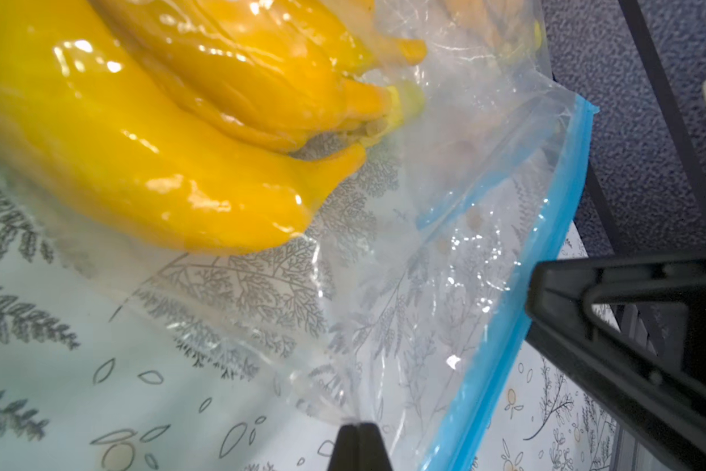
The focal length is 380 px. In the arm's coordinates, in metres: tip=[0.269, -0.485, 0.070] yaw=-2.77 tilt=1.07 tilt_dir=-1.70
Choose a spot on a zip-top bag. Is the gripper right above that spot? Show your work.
Zip-top bag: pixel (415, 300)
Spot straight below the gripper: (258, 431)
Offset right in the picture ~ 0.082 m
Offset up in the picture ~ 0.054 m
Picture right, in the arm's axes = (cos(yaw), sin(yaw)) = (cos(-2.77), sin(-2.77)) = (-0.932, -0.363)
Picture up, in the arm's axes = (-sin(yaw), cos(yaw)) = (0.363, -0.932)
Move = offset right * picture right + offset up * picture up = 0.082 * (-0.932, -0.363) + 0.054 * (0.363, -0.932) = (-0.057, -0.080) m
Target = tip + move = (0.269, -0.485) + (-0.057, -0.080) = (0.212, -0.565) m
Distance to move = sqrt((-0.057)**2 + (-0.080)**2) = 0.098 m
Lined up (within 0.02 m)? 0.098 >= 0.02, so no
